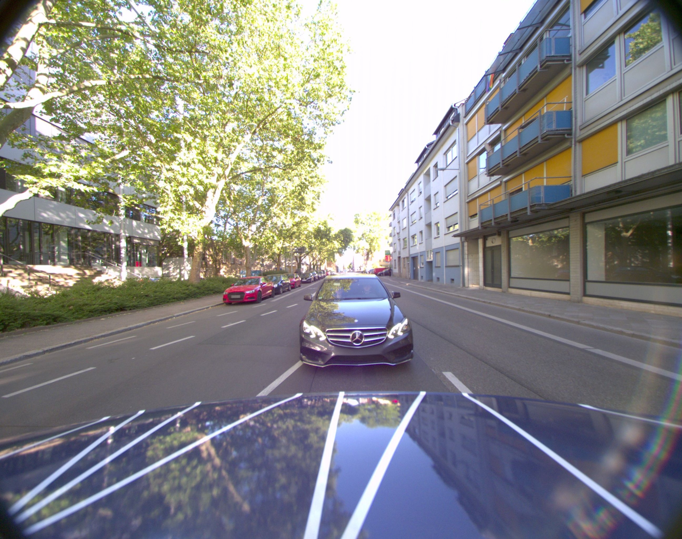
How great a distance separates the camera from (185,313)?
10.3 meters

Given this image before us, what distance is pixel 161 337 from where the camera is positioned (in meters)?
6.86

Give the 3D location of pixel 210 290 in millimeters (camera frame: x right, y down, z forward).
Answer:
(-8443, 1151, 15290)

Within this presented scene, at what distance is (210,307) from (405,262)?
28.6 meters

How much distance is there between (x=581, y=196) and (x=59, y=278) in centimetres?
2538

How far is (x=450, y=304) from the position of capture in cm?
1118

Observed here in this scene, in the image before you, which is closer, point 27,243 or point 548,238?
point 548,238

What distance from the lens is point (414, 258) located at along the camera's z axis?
31708 millimetres

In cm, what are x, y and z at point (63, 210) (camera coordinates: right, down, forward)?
(-2134, -469, 1832)

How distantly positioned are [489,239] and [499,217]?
3.74 metres

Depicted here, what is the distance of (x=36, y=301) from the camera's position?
26.7ft

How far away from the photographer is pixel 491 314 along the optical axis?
29.0 feet

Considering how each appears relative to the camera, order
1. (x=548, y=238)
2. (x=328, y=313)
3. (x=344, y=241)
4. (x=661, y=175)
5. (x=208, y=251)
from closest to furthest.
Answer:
(x=328, y=313) < (x=661, y=175) < (x=548, y=238) < (x=208, y=251) < (x=344, y=241)

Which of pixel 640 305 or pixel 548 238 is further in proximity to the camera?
pixel 548 238

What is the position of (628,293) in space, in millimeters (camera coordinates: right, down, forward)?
(8924, 658, 7479)

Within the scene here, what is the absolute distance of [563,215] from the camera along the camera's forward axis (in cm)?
944

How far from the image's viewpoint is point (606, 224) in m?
7.99

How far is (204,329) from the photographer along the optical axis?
24.6 ft

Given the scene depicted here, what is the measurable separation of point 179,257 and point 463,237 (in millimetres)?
39222

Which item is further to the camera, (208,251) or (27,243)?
(208,251)

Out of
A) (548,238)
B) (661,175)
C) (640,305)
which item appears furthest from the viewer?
(548,238)

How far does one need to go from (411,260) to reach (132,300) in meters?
28.7

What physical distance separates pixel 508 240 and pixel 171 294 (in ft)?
58.9
